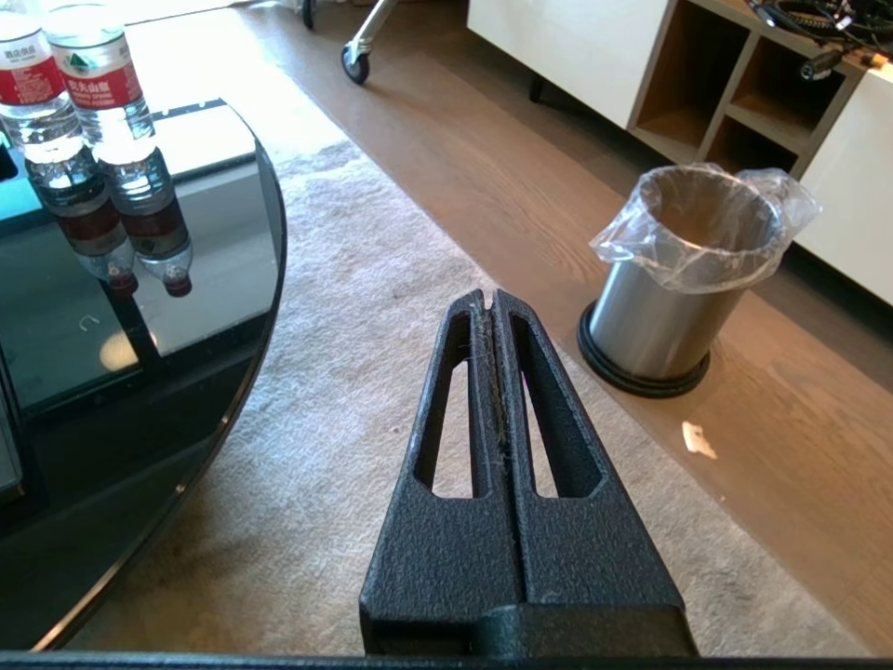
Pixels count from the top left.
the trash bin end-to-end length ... 0.381 m
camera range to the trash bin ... 0.906 m
